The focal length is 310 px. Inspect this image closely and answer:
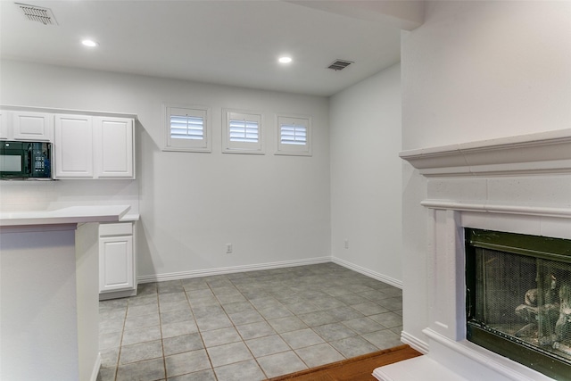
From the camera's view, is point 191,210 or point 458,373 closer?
point 458,373

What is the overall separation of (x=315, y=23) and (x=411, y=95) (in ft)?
3.90

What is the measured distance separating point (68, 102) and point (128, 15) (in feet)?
5.93

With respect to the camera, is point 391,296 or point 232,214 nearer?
point 391,296

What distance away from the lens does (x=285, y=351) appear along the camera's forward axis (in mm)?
2355

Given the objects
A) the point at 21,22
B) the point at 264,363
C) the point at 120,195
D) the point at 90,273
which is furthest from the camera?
the point at 120,195

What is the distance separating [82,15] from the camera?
271 cm

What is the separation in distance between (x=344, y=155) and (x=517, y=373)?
360 cm

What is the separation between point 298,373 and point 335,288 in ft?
6.11

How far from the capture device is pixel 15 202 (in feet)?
11.7

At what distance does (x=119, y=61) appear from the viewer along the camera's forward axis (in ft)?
12.1

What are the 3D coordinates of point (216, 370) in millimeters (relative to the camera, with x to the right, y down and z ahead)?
(-470, 1226, 2113)

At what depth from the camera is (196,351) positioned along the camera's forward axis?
2377mm

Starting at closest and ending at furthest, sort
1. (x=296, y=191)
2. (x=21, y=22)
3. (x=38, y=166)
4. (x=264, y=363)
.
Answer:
1. (x=264, y=363)
2. (x=21, y=22)
3. (x=38, y=166)
4. (x=296, y=191)

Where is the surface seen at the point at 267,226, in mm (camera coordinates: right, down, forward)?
(-286, 558, 4859)

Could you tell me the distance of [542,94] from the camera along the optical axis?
158 cm

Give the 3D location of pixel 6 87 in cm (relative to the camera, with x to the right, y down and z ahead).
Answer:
(-325, -120, 363)

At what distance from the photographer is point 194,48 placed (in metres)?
3.37

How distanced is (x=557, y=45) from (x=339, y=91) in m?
3.52

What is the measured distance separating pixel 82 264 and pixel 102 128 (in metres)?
2.62

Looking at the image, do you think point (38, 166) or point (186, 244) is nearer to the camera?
point (38, 166)

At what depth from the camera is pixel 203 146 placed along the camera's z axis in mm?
4477

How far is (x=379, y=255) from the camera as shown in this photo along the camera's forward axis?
4.15 metres
